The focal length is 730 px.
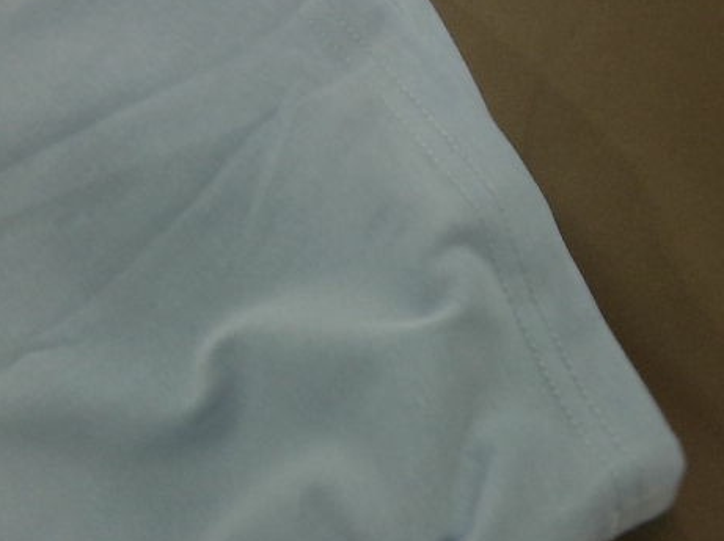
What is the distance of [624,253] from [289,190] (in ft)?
0.31

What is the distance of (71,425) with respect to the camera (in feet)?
0.71

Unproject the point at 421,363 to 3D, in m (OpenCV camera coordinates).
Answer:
(0.016, 0.024, 0.193)

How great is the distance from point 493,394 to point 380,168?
68 millimetres

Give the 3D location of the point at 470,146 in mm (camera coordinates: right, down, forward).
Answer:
(30, -34, 199)

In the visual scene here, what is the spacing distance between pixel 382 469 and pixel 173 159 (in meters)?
0.11

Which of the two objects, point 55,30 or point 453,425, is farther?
point 55,30

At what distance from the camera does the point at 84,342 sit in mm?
217

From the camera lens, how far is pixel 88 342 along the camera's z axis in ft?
0.71

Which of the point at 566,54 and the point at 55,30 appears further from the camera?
the point at 55,30

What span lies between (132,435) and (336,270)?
77 mm

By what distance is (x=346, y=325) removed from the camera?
0.660 feet

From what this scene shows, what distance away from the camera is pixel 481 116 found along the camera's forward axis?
200 mm

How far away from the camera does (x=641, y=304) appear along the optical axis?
19.5 cm

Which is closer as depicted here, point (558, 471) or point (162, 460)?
point (558, 471)

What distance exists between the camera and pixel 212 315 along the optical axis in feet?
0.69

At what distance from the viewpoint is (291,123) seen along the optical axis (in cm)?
20.8

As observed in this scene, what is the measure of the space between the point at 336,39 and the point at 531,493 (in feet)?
0.44

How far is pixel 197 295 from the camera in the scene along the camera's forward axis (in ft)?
0.69

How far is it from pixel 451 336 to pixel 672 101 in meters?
0.09

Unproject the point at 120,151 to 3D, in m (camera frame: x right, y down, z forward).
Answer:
(-0.073, -0.036, 0.216)
